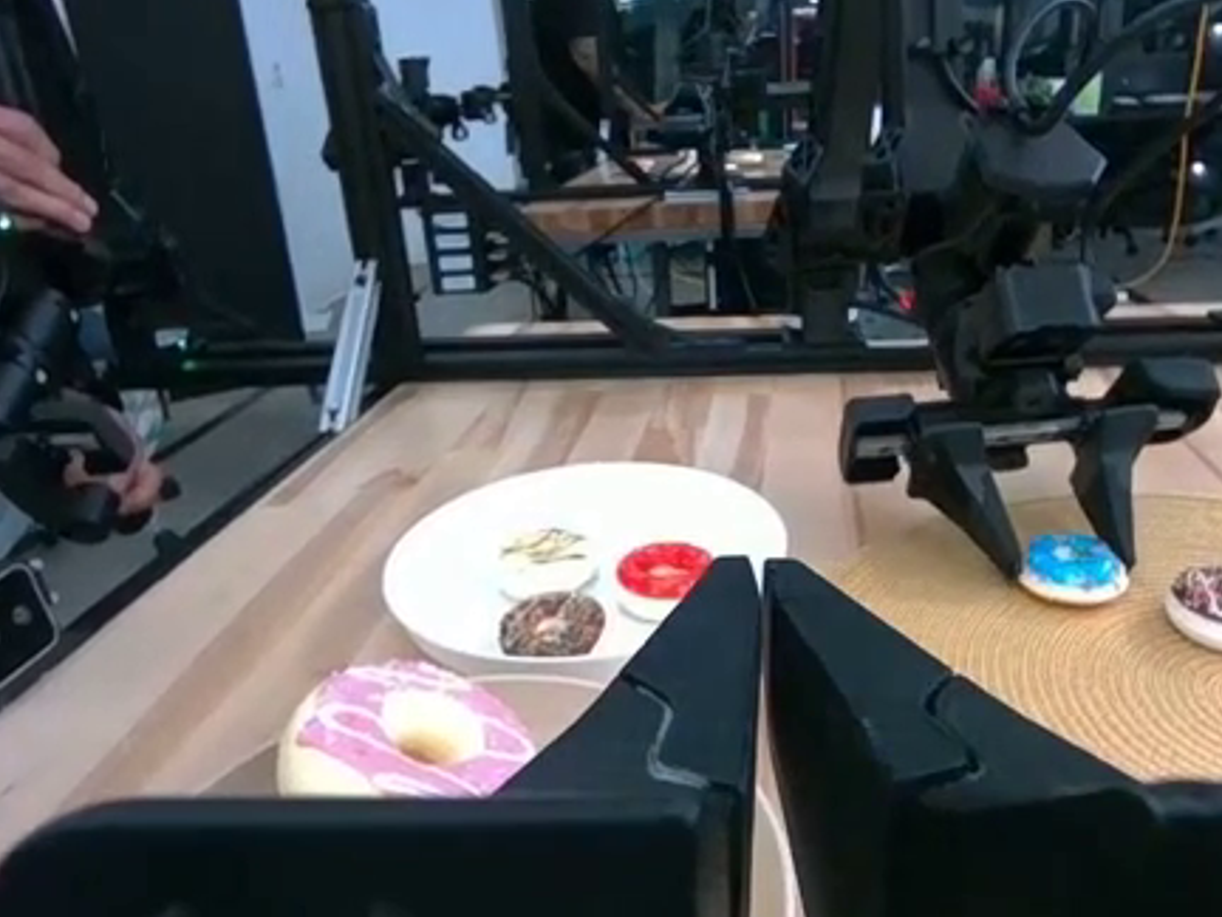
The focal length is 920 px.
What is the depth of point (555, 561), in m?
0.444
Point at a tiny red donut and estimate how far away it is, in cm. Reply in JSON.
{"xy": [663, 567], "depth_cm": 43.3}
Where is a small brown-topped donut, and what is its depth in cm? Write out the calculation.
Position in the image: (555, 624)
Endpoints: (502, 624), (603, 624)
Size in pixels = 603 - 502 = 101 px
Real size: about 4.5 cm
Distance = focal length * real size / size in pixels = 920 * 4.5 / 101 = 41.0 cm
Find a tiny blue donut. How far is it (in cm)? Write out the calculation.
Position in the image: (1070, 558)
Endpoints: (1025, 563), (1121, 563)
Size in pixels = 1121 - 1025 = 96 px
Real size: about 4.2 cm
Distance = focal length * real size / size in pixels = 920 * 4.2 / 96 = 40.2 cm
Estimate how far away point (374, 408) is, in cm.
74.4
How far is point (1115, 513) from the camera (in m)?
0.431
